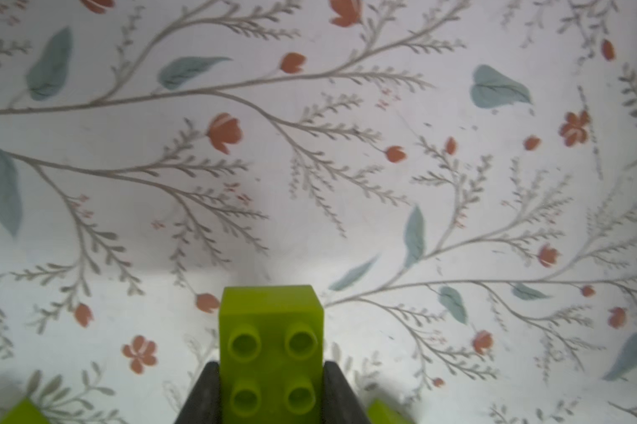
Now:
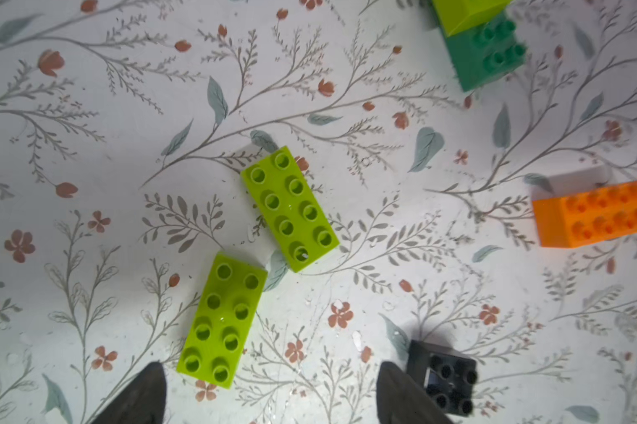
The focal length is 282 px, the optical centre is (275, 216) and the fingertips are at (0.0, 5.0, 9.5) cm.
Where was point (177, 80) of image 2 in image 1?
[375, 199]
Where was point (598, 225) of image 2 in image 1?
out of view
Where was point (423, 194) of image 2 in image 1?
[605, 407]
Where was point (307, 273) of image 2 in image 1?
out of view
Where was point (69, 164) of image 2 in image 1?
[217, 272]
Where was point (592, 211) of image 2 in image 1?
out of view
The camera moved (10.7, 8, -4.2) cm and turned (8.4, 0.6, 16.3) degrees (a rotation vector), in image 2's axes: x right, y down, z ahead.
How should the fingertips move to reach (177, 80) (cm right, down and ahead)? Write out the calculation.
Same point in image 1: (375, 199)
Lens distortion: small
Without the rotation = (375, 199) rotated by (-8.4, -0.6, -16.3) degrees = (368, 213)
Shift in x = 368 - 177 = 191 px
Pixels from centre = 368 - 275 = 93 px
Depth = (focal length * move right - pixels from centre * move ahead) / shift = (282 * 10.7 - 93 * (-4.2)) / 191 = (3017.4 - (-390.6)) / 191 = 3408 / 191 = 17.8 cm
Right of the camera ~ -6.2 cm
Down from the camera ~ -8.1 cm
From the fingertips = (right, down, depth) - fingertips = (-6.2, -8.1, 17.8) - (0.0, 5.0, 9.5) = (-6.2, -13.1, 8.3) cm
If I closed now, would that point be between the fingertips? no
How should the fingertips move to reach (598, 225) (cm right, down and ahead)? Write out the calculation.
Same point in image 1: out of view, so can't triangulate
Depth ~ 17.4 cm
Right of the camera ~ 20.1 cm
Down from the camera ~ 0.5 cm
From the fingertips = (right, down, depth) - fingertips = (20.1, 0.5, 17.4) - (0.0, 5.0, 9.5) = (20.1, -4.5, 7.9) cm
If I closed now, would that point be between the fingertips? no
